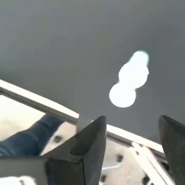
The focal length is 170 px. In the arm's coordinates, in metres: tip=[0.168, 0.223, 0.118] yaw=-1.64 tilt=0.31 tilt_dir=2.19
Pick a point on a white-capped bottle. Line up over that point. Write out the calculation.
White-capped bottle: at (130, 81)
Going straight down, the gripper lands at: (143, 77)
Error right in the picture ≈ -0.013 m
Error up in the picture ≈ -0.006 m
Picture right, in the arm's axes = (cos(yaw), sin(yaw)) = (cos(-1.64), sin(-1.64)) = (-0.069, -0.998)
Picture up, in the arm's axes = (-sin(yaw), cos(yaw)) = (0.998, -0.069)
Move = error right · picture right + error up · picture up = -0.013 · (-0.069, -0.998) + (-0.006) · (0.998, -0.069) = (-0.005, 0.013) m
New position = tip + move = (0.168, 0.223) + (-0.005, 0.013) = (0.163, 0.236) m
Distance to move = √((-0.005)² + 0.013²) = 0.014 m
Lined up before the move (within 0.02 m)? 0.014 < 0.02, so yes
